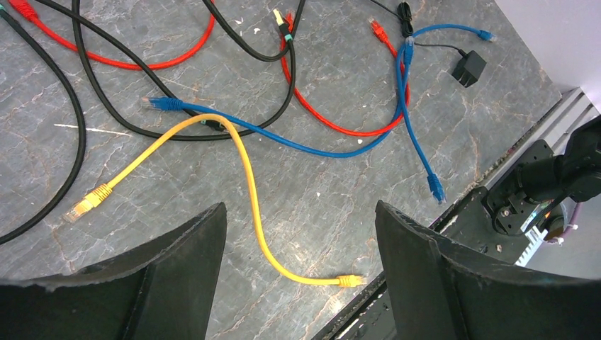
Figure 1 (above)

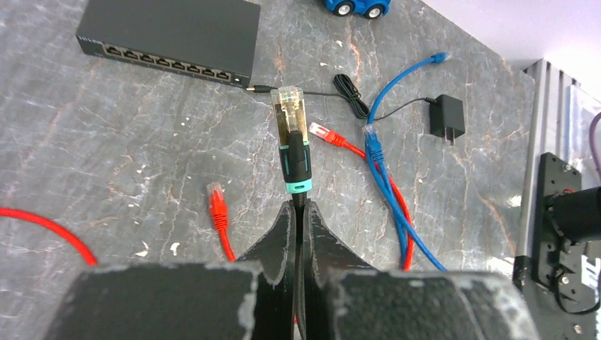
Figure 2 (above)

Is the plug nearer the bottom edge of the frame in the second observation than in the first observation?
Yes
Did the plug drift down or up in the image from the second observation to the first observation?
Up
